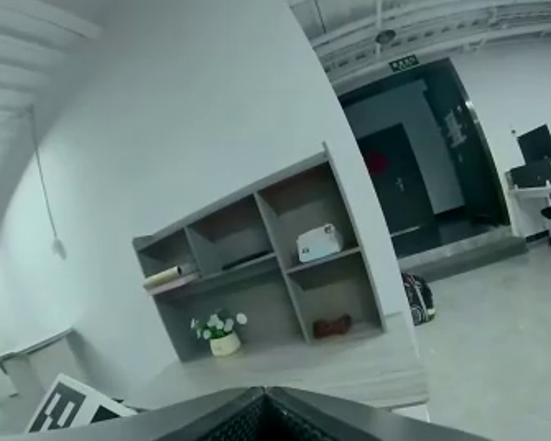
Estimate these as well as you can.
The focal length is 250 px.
[request] Identify whichever of the point at (439, 94) and the point at (78, 260) lies farther from the camera.
[reply] point at (439, 94)
[request] From where the camera is, is the point at (477, 168) the more distant one compared to the point at (188, 208)? Write 1 for yes and 0 for no.
[reply] 1
[request] Quick one: the point at (204, 303) nearer the lens than the point at (461, 127)? Write 1 for yes and 0 for no.
[reply] 1
[request] Let me know whether the point at (474, 320) is farther from the camera than 3 feet. Write 1 for yes and 0 for no.
[reply] 1
